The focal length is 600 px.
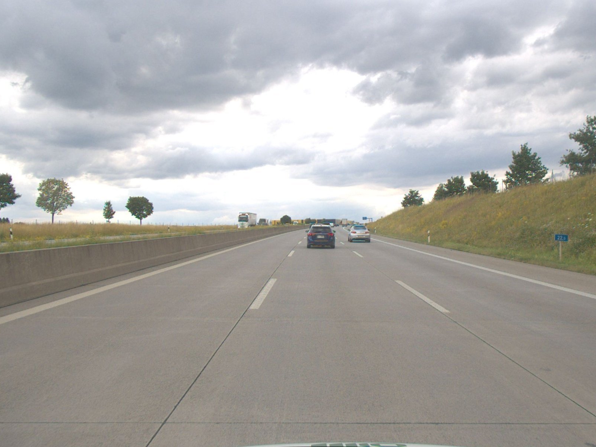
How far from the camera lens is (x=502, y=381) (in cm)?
581

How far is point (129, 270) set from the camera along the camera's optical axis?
1835 centimetres

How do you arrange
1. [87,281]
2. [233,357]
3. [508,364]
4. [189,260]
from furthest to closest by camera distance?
[189,260] > [87,281] > [233,357] > [508,364]

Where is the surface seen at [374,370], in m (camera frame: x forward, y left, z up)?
(6.29, -0.81, -1.47)

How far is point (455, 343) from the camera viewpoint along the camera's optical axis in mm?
7746

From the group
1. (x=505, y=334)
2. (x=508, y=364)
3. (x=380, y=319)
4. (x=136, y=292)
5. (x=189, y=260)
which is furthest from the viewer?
(x=189, y=260)

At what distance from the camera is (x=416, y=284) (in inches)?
601

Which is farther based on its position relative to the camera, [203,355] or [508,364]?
[203,355]

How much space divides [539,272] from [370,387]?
595 inches

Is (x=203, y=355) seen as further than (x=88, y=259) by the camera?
No

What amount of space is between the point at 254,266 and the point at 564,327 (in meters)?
13.5

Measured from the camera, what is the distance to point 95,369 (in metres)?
6.37

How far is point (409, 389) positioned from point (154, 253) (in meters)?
17.1

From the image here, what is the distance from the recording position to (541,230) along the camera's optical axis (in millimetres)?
34834

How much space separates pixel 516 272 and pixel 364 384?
14967 millimetres

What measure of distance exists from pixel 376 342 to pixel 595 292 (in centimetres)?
804

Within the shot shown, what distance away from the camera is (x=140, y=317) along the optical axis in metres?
9.79

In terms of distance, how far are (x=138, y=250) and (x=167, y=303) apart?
8.52 metres

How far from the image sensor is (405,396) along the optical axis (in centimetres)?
537

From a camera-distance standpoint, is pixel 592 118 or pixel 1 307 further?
pixel 592 118

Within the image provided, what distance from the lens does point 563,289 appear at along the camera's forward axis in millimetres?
14160

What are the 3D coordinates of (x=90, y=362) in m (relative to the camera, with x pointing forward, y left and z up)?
(6.66, 2.25, -1.44)

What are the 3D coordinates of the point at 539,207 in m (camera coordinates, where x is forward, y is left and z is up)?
(44.89, -18.37, 1.16)
